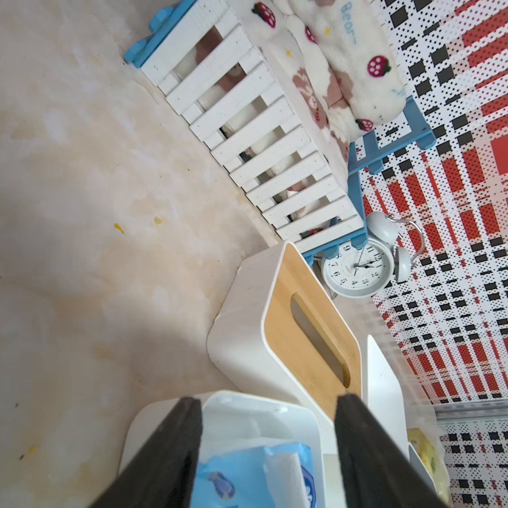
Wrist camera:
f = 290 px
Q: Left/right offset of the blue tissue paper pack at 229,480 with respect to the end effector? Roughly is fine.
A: Left: 2 centimeters
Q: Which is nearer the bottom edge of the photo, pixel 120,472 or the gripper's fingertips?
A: Pixel 120,472
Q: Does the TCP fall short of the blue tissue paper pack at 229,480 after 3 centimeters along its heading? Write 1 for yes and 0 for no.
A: 0
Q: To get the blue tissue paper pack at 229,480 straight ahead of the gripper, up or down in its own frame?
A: Down
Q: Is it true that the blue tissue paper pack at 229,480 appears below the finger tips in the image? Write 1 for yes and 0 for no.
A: 1
